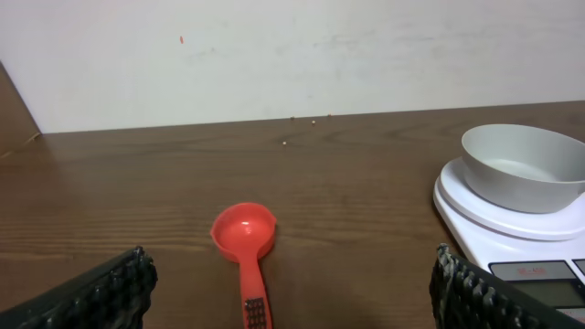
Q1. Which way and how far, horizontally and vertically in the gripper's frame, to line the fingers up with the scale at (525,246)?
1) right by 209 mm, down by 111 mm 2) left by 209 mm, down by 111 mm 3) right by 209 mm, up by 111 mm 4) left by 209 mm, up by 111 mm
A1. 1)

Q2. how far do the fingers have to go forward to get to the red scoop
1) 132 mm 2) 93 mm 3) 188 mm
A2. 3)

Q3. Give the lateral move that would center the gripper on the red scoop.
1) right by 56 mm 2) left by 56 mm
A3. 2)

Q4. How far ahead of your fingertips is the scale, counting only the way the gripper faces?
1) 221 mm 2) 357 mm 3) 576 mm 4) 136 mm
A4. 4)

